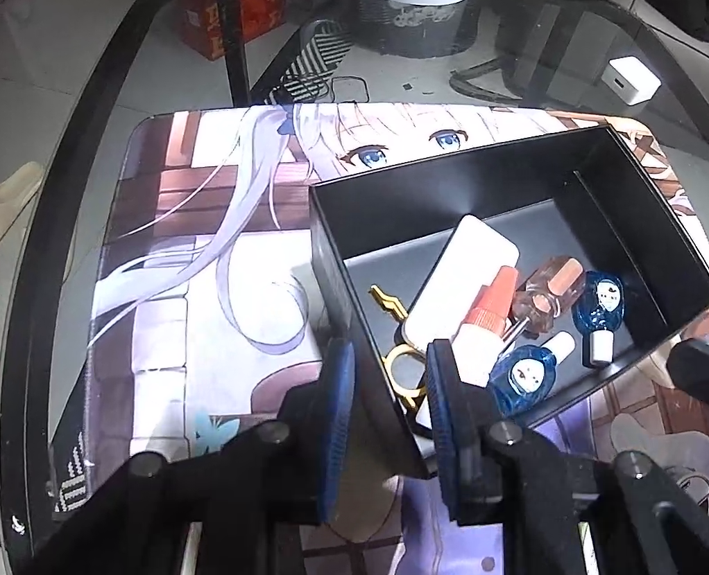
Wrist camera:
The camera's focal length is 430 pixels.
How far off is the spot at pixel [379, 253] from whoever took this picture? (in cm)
23.4cm
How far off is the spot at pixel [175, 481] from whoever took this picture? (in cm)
7.3cm
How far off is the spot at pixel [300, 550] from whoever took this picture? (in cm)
17.0cm
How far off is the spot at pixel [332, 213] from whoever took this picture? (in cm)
18.7cm
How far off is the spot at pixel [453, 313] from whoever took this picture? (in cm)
20.9cm
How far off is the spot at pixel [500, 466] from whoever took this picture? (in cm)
7.4cm
